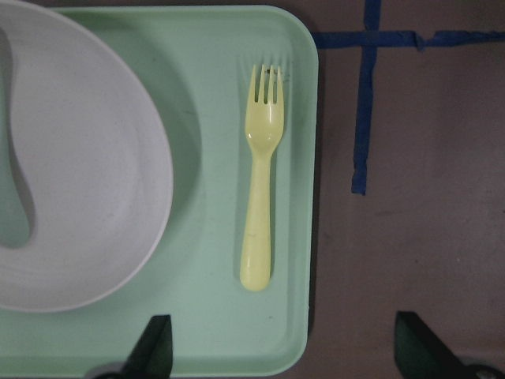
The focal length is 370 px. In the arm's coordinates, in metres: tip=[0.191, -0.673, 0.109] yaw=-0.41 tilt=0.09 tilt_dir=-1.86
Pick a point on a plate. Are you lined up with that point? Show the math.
Plate: pixel (91, 150)
Where the gripper would land: (270, 243)
Offset right in the picture ≈ -0.119 m
Offset up in the picture ≈ 0.070 m
Picture right, in the arm's axes = (cos(yaw), sin(yaw)) = (cos(-0.41), sin(-0.41)) = (0.917, -0.399)
Picture up, in the arm's axes = (-sin(yaw), cos(yaw)) = (0.399, 0.917)
Move = offset right × picture right + offset up × picture up = -0.119 × (0.917, -0.399) + 0.070 × (0.399, 0.917) = (-0.081, 0.112) m
Goal = tip + move = (0.191, -0.673) + (-0.081, 0.112) = (0.110, -0.561) m
Length of the move = √((-0.081)² + 0.112²) = 0.138 m
Lined up (within 0.02 m)? 0.138 ≥ 0.02, so no
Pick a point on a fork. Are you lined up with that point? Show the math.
Fork: pixel (265, 110)
Where the gripper would land: (270, 243)
Offset right in the picture ≈ -0.002 m
Offset up in the picture ≈ 0.093 m
Picture right, in the arm's axes = (cos(yaw), sin(yaw)) = (cos(-0.41), sin(-0.41)) = (0.917, -0.399)
Picture up, in the arm's axes = (-sin(yaw), cos(yaw)) = (0.399, 0.917)
Move = offset right × picture right + offset up × picture up = -0.002 × (0.917, -0.399) + 0.093 × (0.399, 0.917) = (0.035, 0.086) m
Goal = tip + move = (0.191, -0.673) + (0.035, 0.086) = (0.226, -0.587) m
Length of the move = √(0.035² + 0.086²) = 0.093 m
Lined up (within 0.02 m)? 0.093 ≥ 0.02, so no
